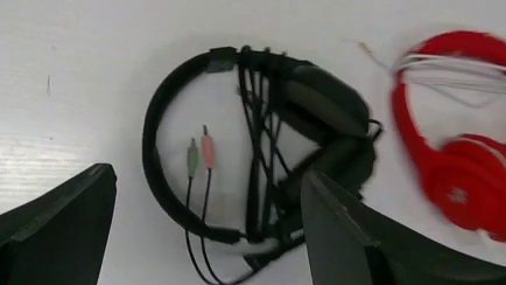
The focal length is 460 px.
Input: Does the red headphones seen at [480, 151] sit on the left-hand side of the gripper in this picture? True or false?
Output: False.
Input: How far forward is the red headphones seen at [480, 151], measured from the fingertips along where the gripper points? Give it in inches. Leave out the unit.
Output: 6.1
